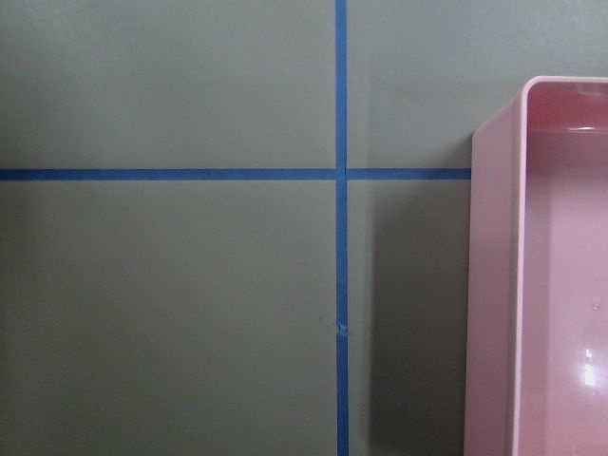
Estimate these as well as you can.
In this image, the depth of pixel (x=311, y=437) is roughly 38.6cm.
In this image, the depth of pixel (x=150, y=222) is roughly 38.4cm.
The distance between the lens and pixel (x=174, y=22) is 38.4cm.
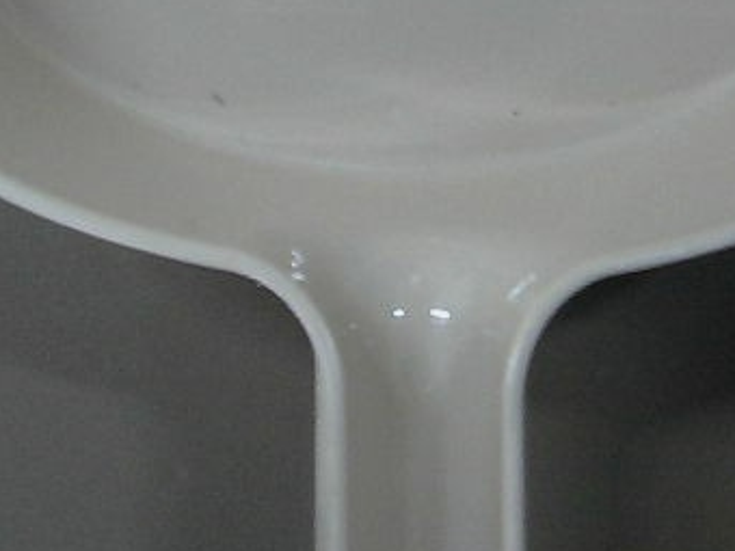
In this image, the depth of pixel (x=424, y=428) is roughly 15.1cm.
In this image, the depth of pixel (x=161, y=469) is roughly 21.0cm.
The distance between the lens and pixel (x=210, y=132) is 18.7cm.
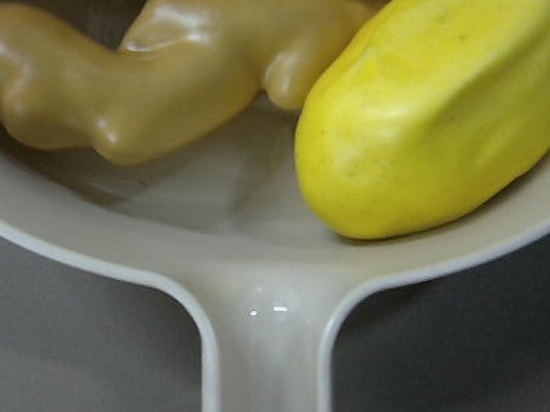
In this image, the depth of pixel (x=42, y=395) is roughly 19.6cm.
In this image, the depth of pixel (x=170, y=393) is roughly 19.9cm.
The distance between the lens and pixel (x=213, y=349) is 13.8cm.
